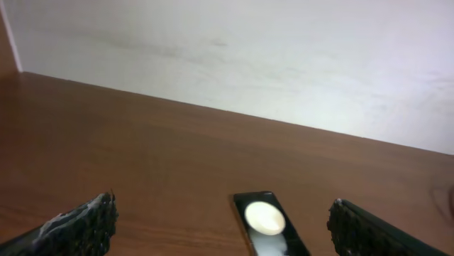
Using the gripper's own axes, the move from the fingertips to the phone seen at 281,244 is 7 cm right, 19 cm down and 13 cm forward.
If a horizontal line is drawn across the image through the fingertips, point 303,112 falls above it.
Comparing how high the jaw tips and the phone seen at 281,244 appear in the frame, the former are higher.
